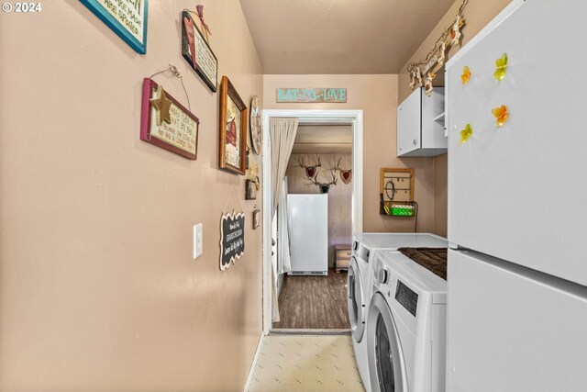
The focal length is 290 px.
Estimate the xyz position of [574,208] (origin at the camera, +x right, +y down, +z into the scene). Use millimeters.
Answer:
(398, 18, 408)

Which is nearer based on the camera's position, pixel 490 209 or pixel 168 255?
pixel 490 209

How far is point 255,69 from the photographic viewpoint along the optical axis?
2.22 meters

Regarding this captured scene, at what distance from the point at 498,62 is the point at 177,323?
1036mm

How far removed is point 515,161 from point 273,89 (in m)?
2.40

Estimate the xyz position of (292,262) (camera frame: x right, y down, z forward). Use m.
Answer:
(-0.02, 1.11, 4.83)

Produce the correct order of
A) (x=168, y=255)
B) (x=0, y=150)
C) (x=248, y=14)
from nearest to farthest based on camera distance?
(x=0, y=150) < (x=168, y=255) < (x=248, y=14)

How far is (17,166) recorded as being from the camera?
39 centimetres

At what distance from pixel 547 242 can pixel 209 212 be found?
3.40ft

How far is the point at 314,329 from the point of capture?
281 centimetres

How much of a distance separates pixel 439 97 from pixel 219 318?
1938 millimetres

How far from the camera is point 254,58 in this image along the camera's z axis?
2.17m

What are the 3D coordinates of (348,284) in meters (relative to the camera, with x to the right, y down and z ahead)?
(0.44, 0.70, 2.30)

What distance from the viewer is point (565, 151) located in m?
0.42

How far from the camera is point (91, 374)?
529 mm

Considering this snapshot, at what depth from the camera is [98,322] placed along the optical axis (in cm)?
55

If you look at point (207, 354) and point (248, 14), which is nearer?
point (207, 354)

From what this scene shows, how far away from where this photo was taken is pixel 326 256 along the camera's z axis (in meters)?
4.86

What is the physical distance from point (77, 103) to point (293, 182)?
5.12 m

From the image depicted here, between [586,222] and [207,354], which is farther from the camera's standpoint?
[207,354]

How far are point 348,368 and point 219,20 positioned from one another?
238 centimetres

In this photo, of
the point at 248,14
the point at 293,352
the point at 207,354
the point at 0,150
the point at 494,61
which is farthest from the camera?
the point at 293,352

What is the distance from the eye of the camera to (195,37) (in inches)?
38.3
